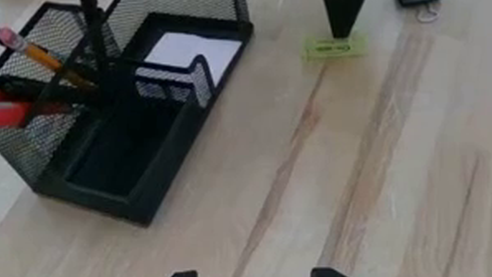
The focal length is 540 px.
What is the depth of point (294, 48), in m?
0.435
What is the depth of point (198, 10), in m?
0.462
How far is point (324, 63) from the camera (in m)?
0.419
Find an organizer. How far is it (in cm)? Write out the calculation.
Location: (94, 155)
Opposite edges: (25, 24), (204, 120)
Span in pixels = √((204 - 25)² + (120 - 24)²) = 203 px
Real span ≈ 14.3 cm
Distance = focal length · real span / span in pixels = 540 · 14.3 / 203 = 38.0 cm
